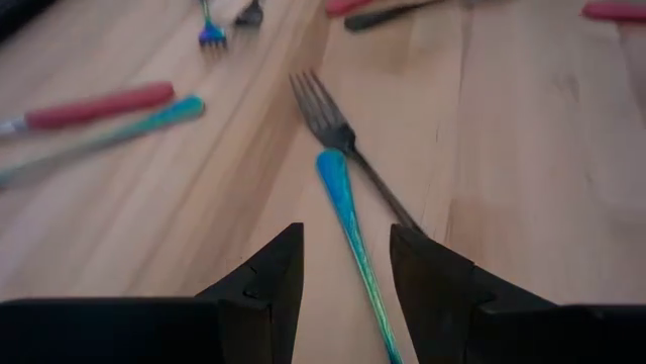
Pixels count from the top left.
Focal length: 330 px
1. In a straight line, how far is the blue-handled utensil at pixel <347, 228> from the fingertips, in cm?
The blue-handled utensil at pixel <347, 228> is 8.2 cm away.
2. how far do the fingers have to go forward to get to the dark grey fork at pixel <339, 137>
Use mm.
Close to 129 mm.
